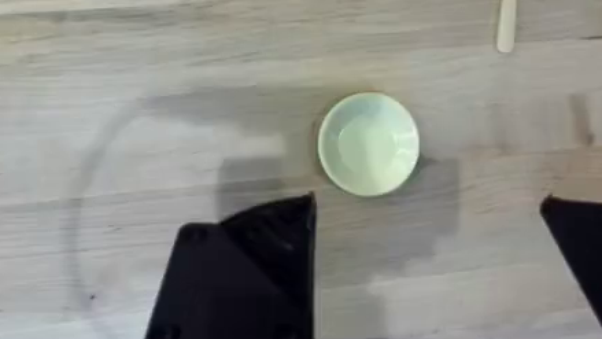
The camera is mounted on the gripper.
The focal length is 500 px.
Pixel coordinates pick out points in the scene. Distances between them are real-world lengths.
Euclidean the spot at pixel column 455, row 308–the spot at pixel column 104, row 85 = 32.7 centimetres.
camera range to the spot at pixel column 161, row 238 = 38.5 centimetres.
depth reading for the spot at pixel column 33, row 142 = 37.4 centimetres.
dist the spot at pixel column 33, row 142 to the spot at pixel column 161, row 238 = 11.6 centimetres.
depth to the spot at pixel column 104, row 13 = 37.5 centimetres.
depth reading for the spot at pixel column 455, row 308 = 40.8 centimetres.
